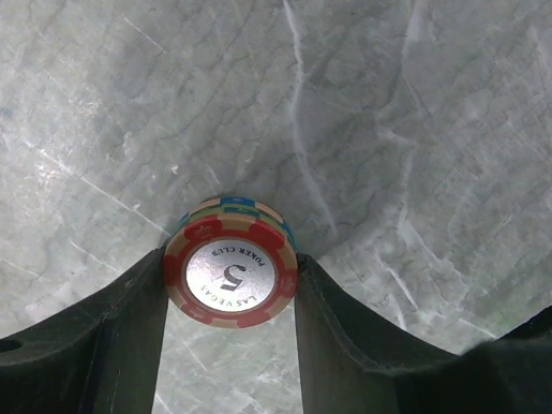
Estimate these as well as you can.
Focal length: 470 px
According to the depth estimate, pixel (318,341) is 9.7 centimeters from the camera.
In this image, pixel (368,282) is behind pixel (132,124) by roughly 3.1 centimeters.
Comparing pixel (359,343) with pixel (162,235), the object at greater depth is pixel (162,235).
